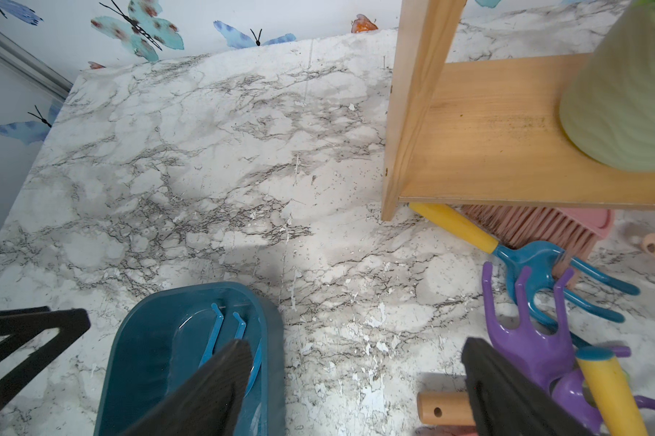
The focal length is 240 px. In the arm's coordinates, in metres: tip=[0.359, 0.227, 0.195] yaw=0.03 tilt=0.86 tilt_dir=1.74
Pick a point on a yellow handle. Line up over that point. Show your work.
Yellow handle: pixel (598, 362)
Where the gripper would land: (376, 335)
Error right in the image ≈ 0.173 m
Error up in the image ≈ -0.013 m
Image right, in the arm's axes = (cos(yaw), sin(yaw)) = (cos(0.03), sin(0.03)) = (1.000, 0.030)
Image up, in the arm's axes = (-sin(yaw), cos(yaw)) = (-0.030, 1.000)
Move = error right * image right + error up * image up = 0.173 * (1.000, 0.030) + (-0.013) * (-0.030, 1.000) = (0.173, -0.008) m
Target = tip + move = (0.359, 0.227) + (0.173, -0.008) = (0.532, 0.219) m
Length of the move = sqrt(0.173^2 + (-0.008)^2) = 0.173 m
Already lined up (within 0.02 m)? 0.173 >= 0.02, so no
